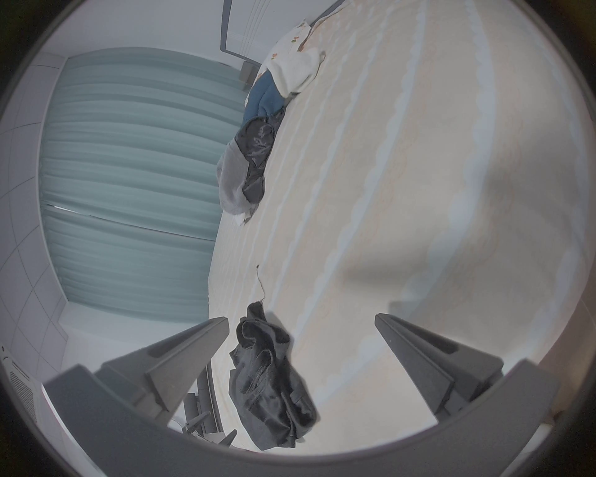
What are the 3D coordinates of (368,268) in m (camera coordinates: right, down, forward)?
(0.055, 0.023, 0.118)

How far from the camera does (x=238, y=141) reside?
37.4 centimetres

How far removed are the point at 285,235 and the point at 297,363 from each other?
0.575 ft

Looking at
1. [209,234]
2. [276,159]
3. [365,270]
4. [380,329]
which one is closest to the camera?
[380,329]

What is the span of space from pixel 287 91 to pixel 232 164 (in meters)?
0.227

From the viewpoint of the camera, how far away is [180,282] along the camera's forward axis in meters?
1.731

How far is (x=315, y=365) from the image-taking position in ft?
0.465

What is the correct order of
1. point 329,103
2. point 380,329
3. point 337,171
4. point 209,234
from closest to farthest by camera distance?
point 380,329 → point 337,171 → point 329,103 → point 209,234

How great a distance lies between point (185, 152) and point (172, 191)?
0.387m

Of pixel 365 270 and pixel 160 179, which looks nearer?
pixel 365 270

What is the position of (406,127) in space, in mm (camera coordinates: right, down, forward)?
(90, -93, 101)

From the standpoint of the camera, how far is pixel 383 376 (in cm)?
8.4

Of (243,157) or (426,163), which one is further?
(243,157)

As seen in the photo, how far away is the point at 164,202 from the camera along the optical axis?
126.1 centimetres

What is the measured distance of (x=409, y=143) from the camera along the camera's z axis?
9.9 cm

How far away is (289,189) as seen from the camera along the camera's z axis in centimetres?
25.9

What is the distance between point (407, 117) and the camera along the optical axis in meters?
0.099

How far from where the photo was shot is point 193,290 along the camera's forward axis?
6.124 ft

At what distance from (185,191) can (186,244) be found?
58.3 cm

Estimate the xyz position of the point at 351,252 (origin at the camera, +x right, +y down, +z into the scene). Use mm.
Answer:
(47, 11, 136)

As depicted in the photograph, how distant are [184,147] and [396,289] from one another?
5.600 feet

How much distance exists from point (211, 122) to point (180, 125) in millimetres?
276

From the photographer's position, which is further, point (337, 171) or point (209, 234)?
point (209, 234)
